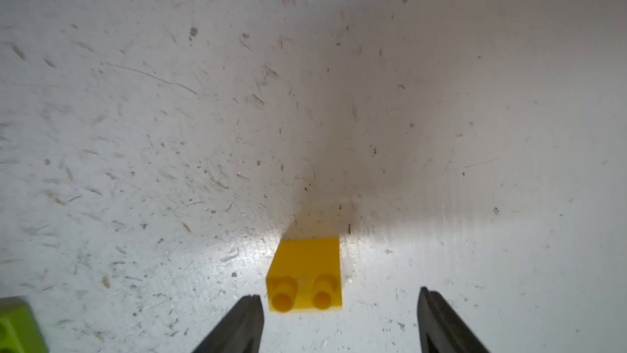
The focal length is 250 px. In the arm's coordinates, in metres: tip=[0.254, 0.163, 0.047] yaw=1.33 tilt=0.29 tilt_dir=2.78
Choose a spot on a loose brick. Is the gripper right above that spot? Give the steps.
Loose brick: at (304, 275)
Where the gripper would land: (336, 293)
Offset right in the image: about -0.014 m
Offset up in the image: about 0.006 m
Image right, in the arm's axes = (cos(yaw), sin(yaw)) = (cos(1.33), sin(1.33)) = (0.238, 0.971)
Image up, in the arm's axes = (-sin(yaw), cos(yaw)) = (-0.971, 0.238)
Move = offset right * image right + offset up * image up = -0.014 * (0.238, 0.971) + 0.006 * (-0.971, 0.238) = (-0.009, -0.012) m
Goal = tip + move = (0.254, 0.163) + (-0.009, -0.012) = (0.245, 0.151) m
Length of the move = sqrt((-0.009)^2 + (-0.012)^2) = 0.015 m
Lined up (within 0.02 m)? 0.015 < 0.02, so yes
